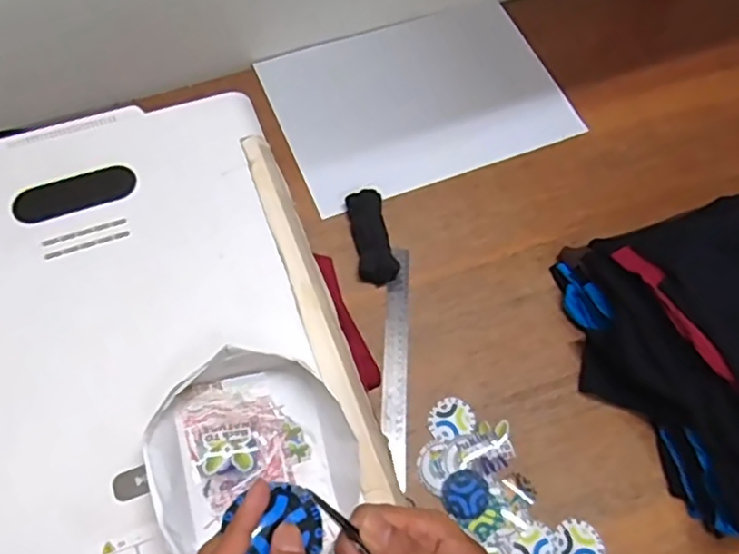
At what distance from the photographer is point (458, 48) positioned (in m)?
1.034

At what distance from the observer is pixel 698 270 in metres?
0.755

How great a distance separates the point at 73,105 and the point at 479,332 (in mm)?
835

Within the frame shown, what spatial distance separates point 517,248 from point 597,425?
24.3 centimetres

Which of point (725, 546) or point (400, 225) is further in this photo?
point (400, 225)

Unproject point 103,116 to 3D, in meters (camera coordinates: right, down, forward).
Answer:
(-0.295, -0.178, 0.711)

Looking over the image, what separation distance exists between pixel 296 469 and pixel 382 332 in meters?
0.277

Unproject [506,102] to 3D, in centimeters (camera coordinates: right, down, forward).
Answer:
(21.9, -28.0, 103.0)

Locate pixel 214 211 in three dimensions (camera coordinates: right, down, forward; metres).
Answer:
(-0.159, -0.068, 0.658)

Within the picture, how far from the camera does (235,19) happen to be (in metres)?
1.183

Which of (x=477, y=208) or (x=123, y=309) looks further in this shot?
(x=477, y=208)

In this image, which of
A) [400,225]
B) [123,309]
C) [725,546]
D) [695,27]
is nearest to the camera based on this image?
[123,309]

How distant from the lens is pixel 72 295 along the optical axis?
0.630 meters

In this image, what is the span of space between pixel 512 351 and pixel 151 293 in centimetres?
42.9

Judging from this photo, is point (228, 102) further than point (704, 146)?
No

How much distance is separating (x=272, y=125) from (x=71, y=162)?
0.321m

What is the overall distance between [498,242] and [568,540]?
14.53 inches

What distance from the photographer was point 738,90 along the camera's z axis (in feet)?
3.285

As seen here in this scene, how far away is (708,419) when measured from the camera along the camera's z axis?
67.2cm

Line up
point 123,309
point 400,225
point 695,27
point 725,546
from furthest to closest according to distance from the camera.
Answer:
point 695,27 > point 400,225 > point 725,546 > point 123,309

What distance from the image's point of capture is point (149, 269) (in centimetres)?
63.9

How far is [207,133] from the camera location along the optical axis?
0.698m

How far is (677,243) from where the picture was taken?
2.495ft
